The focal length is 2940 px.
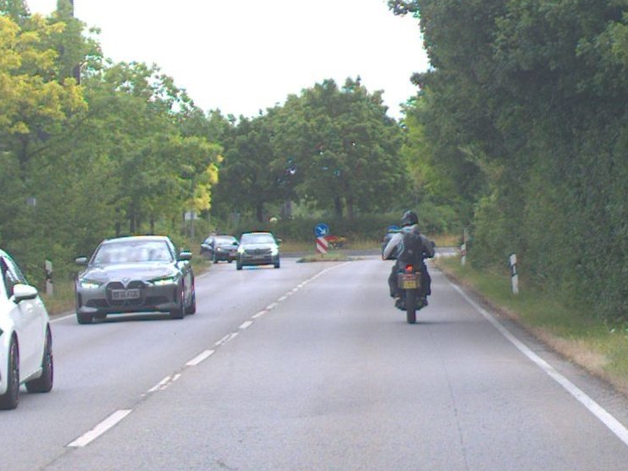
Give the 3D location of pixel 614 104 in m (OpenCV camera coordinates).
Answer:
(4.34, -1.88, 42.39)

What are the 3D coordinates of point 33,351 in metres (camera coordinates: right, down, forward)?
(-2.41, 0.99, 25.40)

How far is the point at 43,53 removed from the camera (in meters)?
59.8

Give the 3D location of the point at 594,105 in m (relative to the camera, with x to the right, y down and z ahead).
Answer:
(4.19, -1.94, 43.83)

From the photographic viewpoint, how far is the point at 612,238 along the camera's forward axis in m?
45.3

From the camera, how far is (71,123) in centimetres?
7096

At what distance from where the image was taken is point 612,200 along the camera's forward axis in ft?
147

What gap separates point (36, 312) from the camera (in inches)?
1012

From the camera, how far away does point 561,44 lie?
132 feet

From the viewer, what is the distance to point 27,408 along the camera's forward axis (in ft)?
81.0

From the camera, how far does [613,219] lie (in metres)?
44.5

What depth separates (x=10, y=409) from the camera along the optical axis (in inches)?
981
